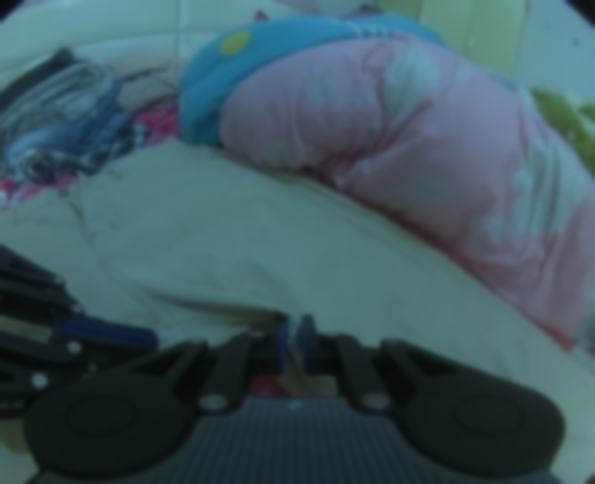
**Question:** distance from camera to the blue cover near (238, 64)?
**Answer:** approximately 32.7 cm

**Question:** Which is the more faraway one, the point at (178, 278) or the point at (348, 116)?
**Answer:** the point at (348, 116)

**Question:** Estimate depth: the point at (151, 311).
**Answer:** approximately 14.9 cm

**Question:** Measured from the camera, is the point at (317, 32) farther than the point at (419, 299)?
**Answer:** yes

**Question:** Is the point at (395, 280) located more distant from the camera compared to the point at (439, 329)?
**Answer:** yes

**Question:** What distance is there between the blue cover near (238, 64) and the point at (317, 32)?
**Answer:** approximately 12.4 cm

